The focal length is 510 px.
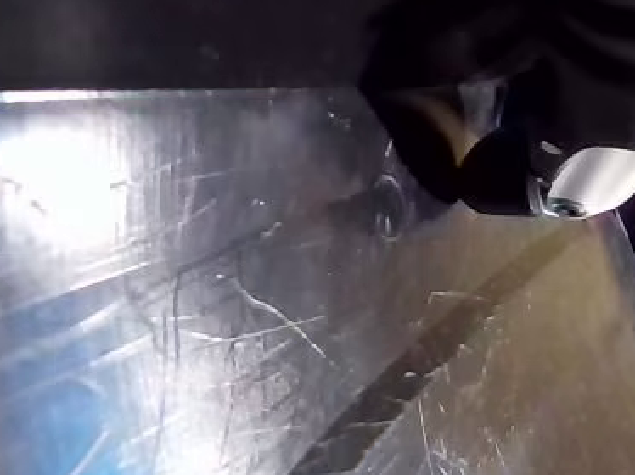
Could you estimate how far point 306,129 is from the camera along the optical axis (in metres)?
0.097

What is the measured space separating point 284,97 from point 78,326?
0.050 meters

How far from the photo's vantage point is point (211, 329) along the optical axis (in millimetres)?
87

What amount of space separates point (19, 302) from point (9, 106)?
0.025 meters

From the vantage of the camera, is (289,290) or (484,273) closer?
(289,290)

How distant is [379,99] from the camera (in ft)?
0.356

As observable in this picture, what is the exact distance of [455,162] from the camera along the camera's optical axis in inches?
4.97

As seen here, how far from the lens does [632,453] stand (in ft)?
0.474

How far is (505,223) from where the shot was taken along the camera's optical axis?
0.141 meters

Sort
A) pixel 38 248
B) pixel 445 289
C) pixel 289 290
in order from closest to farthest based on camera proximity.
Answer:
pixel 38 248 < pixel 289 290 < pixel 445 289

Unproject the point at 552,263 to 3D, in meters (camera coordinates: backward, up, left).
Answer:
(-0.153, -0.008, -0.071)

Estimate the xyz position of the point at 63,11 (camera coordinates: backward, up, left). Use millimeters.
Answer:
(-65, 29, 32)

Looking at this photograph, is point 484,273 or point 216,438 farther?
point 484,273

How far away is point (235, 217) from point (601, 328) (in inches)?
4.47

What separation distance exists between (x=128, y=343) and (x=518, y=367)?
0.322ft

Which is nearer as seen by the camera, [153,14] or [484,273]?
[153,14]

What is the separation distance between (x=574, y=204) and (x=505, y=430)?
0.212ft

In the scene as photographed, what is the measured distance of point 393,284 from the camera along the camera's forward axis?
0.115 m

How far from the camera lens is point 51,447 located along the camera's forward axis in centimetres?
7.2

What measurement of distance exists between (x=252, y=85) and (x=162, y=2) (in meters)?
0.020

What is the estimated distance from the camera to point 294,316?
96mm

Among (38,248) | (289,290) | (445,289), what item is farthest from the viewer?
(445,289)

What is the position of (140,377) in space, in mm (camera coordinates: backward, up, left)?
(-81, -21, 27)
